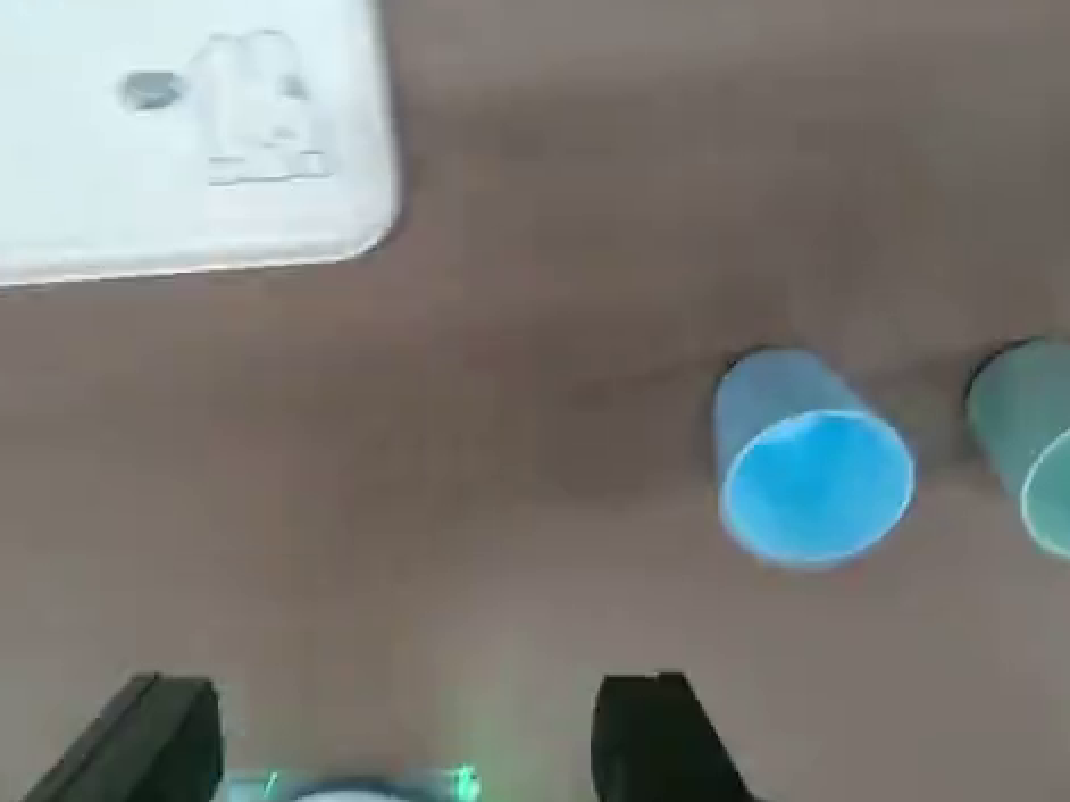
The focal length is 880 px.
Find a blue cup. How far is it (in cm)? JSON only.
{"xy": [814, 471], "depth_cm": 40.6}
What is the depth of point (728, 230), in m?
0.392
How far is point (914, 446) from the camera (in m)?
0.440
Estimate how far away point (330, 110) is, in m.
0.375
